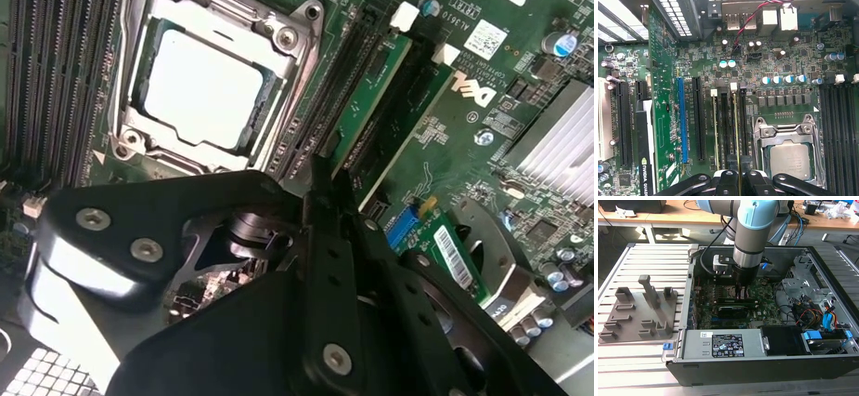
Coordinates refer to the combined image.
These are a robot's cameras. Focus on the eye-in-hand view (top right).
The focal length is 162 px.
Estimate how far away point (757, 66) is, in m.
0.184
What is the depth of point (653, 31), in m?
0.116
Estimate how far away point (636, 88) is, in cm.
17.2
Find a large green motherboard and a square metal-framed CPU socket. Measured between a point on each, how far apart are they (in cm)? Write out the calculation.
Large green motherboard: pixel (663, 122), depth ~ 12.4 cm
Square metal-framed CPU socket: pixel (789, 159), depth ~ 17.6 cm
Offset across the image ~ 12.7 cm
Depth offset = 17.6 - 12.4 = 5.2 cm
Distance = sqrt(offset across the image**2 + depth offset**2) = sqrt(12.7**2 + 5.2**2) = 13.7 cm
